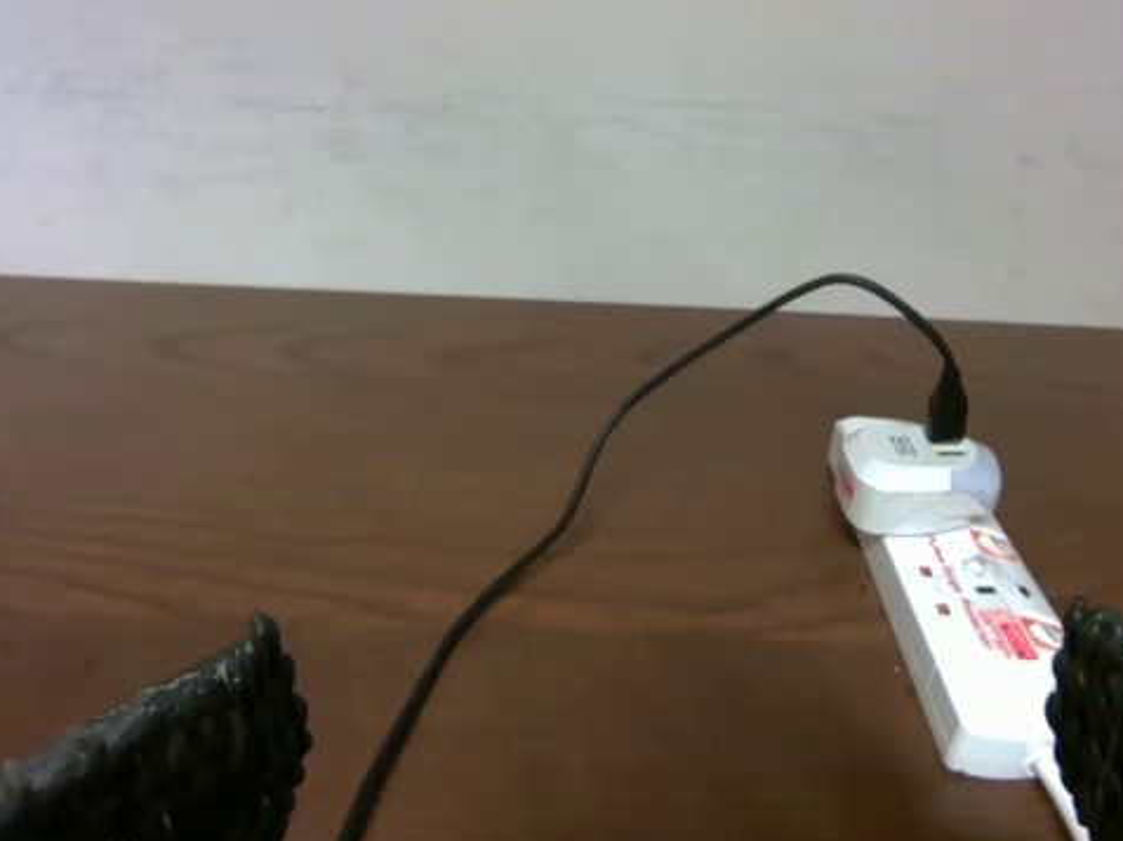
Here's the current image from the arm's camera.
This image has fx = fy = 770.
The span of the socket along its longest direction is 10.6 cm.
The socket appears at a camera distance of 29.8 cm.
